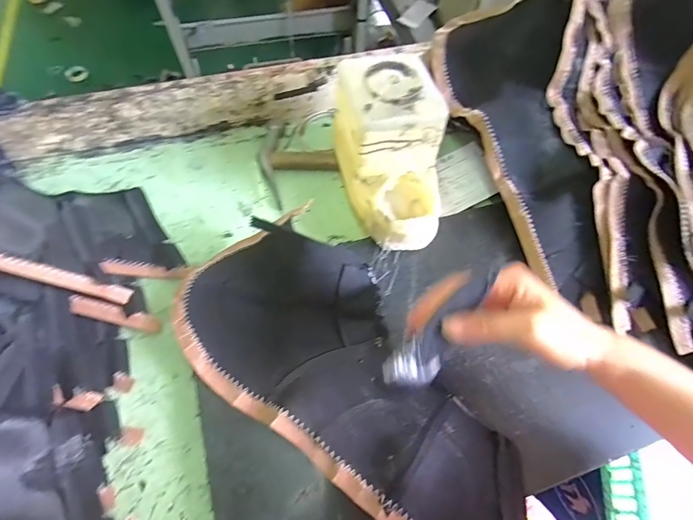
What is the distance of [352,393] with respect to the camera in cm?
35.5

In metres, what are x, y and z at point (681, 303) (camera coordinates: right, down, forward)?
(0.353, 0.046, 0.388)

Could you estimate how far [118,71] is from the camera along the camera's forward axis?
169.6cm

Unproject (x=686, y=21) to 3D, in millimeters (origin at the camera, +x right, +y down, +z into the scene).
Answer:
(428, -301, 463)

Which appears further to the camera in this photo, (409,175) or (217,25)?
(217,25)

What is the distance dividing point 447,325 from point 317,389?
150 mm

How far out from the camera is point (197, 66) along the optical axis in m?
1.646

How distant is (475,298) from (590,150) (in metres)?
0.299

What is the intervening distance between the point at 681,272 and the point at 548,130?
21.6cm

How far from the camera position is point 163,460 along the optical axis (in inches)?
13.91

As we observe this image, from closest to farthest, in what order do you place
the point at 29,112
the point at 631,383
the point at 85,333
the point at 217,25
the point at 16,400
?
1. the point at 631,383
2. the point at 16,400
3. the point at 85,333
4. the point at 29,112
5. the point at 217,25

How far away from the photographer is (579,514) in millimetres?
742

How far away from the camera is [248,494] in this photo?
32.2 centimetres

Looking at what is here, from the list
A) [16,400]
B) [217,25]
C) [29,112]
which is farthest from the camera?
[217,25]

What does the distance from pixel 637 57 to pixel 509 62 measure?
0.163 metres

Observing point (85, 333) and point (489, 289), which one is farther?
point (85, 333)

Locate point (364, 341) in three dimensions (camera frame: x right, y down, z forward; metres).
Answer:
(0.018, 0.083, 0.378)

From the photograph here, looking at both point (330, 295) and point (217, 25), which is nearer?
point (330, 295)

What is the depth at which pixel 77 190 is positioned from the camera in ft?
1.568

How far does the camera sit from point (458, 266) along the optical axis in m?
0.437

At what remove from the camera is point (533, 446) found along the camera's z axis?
13.68 inches

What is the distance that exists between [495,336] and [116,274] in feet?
1.303

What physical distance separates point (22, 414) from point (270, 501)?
236 millimetres
